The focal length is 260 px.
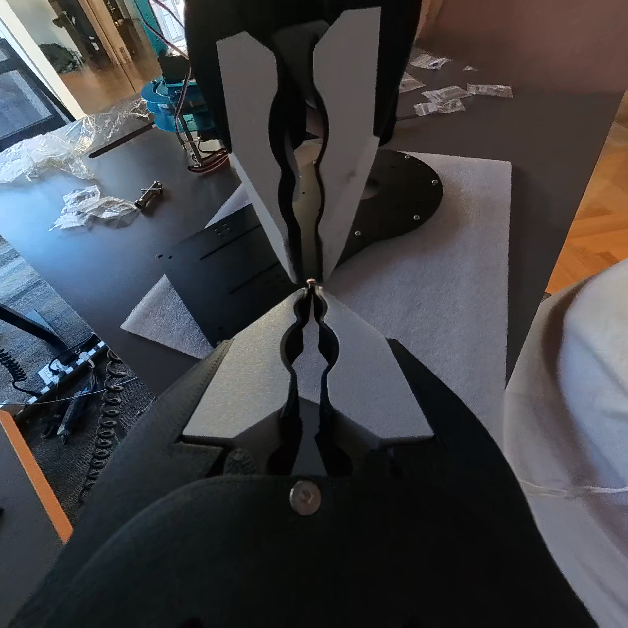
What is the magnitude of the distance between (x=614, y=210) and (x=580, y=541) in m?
2.238

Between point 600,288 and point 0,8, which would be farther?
point 0,8

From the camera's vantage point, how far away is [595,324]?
0.566 ft

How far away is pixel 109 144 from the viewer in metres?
0.418

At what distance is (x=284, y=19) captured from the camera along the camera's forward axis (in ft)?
0.356

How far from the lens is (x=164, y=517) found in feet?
0.156

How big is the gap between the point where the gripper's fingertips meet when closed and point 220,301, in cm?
9.5

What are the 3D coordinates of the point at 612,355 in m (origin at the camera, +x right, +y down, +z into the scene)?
(0.175, 0.024, 0.154)

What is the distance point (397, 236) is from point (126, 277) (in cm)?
25.6

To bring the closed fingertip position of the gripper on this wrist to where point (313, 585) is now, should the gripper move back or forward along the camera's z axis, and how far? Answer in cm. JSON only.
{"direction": "back", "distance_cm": 11.3}

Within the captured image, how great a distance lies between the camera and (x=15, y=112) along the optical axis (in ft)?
5.063

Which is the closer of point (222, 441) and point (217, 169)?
point (222, 441)

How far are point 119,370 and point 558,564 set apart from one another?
5.546 ft

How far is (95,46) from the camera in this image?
315.7 cm

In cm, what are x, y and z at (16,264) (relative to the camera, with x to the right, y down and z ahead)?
(-219.3, -36.5, 194.0)

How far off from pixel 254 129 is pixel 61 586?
0.142 m

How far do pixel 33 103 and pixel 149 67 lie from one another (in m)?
2.118

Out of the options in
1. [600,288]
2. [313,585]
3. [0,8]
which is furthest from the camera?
[0,8]

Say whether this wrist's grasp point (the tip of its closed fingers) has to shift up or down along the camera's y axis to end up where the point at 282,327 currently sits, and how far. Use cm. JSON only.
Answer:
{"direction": "down", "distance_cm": 2.0}

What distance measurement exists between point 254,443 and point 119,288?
0.249m

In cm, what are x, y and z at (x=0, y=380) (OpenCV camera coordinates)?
(-169.8, 35.8, 142.6)

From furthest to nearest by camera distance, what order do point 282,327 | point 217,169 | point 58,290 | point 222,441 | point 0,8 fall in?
point 0,8 → point 217,169 → point 58,290 → point 282,327 → point 222,441

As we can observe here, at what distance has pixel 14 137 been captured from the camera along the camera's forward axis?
1.560 m

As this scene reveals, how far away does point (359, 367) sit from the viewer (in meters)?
0.084

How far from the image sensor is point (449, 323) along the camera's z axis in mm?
190

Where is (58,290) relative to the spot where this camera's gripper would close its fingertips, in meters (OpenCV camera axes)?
(-0.242, -0.008, 0.098)
